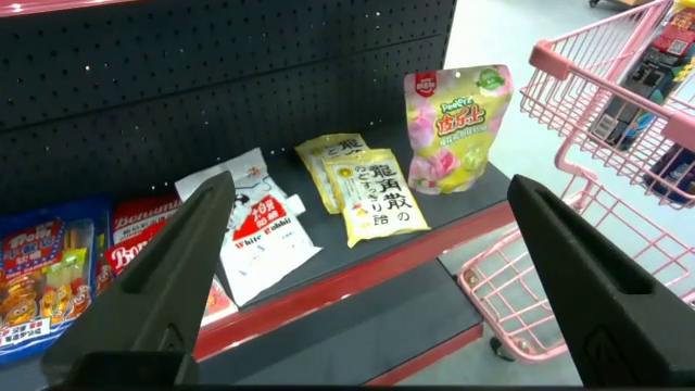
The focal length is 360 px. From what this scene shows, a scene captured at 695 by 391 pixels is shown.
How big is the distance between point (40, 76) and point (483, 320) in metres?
0.974

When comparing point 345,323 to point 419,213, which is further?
point 345,323

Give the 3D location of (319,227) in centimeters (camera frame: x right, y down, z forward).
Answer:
(-3.9, 4.0, 56.0)

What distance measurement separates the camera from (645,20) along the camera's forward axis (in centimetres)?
67.6

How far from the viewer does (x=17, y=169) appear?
0.502 m

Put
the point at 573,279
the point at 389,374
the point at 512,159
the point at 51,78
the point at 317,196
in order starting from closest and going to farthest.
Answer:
the point at 573,279 → the point at 51,78 → the point at 317,196 → the point at 389,374 → the point at 512,159

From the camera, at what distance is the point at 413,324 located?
877 mm

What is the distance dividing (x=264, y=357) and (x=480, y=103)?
2.278 ft

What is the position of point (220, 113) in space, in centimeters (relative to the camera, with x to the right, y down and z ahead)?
(-20.2, -14.5, 58.2)

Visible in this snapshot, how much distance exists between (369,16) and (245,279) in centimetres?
46.1

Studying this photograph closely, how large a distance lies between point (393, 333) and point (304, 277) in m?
0.452

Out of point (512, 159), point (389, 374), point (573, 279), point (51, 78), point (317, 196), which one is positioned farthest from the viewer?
point (512, 159)

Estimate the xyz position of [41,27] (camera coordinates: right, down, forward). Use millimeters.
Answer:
(-355, -205, 417)

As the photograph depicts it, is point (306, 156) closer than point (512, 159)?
Yes

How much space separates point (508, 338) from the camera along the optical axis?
0.831m

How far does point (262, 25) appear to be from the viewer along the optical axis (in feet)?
1.711

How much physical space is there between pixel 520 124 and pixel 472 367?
3.806 ft

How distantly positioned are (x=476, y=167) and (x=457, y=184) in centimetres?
4.1

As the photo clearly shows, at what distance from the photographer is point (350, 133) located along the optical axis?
72.7 cm

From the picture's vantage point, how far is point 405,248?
1.793ft

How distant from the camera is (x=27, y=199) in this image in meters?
0.532

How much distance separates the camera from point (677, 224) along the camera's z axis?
1326mm

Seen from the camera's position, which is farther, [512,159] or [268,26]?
[512,159]
